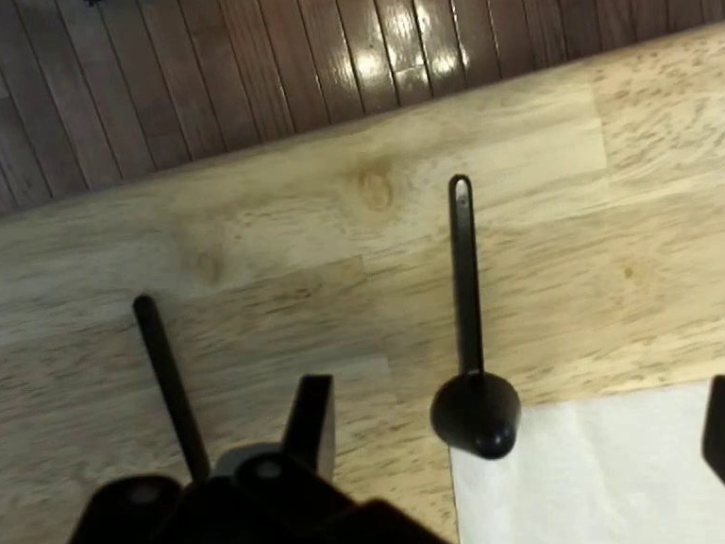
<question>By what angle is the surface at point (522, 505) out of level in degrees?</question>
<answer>0°</answer>
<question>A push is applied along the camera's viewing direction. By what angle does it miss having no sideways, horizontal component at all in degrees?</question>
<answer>13°</answer>
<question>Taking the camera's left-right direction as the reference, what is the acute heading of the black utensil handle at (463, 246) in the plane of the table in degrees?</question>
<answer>84°</answer>
